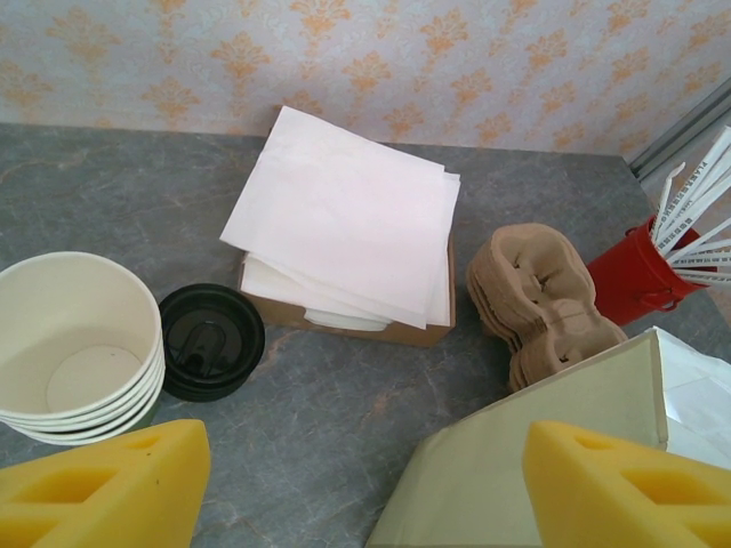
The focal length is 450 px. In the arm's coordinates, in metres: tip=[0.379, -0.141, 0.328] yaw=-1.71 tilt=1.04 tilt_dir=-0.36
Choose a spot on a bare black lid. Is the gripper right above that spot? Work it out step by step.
Bare black lid: pixel (210, 340)
Where the gripper would land: (233, 521)
Offset right in the image ≈ -0.039 m
Offset up in the image ≈ 0.130 m
Image right, in the arm's axes = (cos(yaw), sin(yaw)) = (cos(-1.71), sin(-1.71)) = (-0.139, -0.990)
Image up, in the arm's axes = (-sin(yaw), cos(yaw)) = (0.990, -0.139)
Move = offset right × image right + offset up × image up = -0.039 × (-0.139, -0.990) + 0.130 × (0.990, -0.139) = (0.134, 0.021) m
New position = tip + move = (0.379, -0.141) + (0.134, 0.021) = (0.513, -0.120) m
Length of the move = √(0.134² + 0.021²) = 0.136 m
Lined up (within 0.02 m)? 0.136 ≥ 0.02, so no
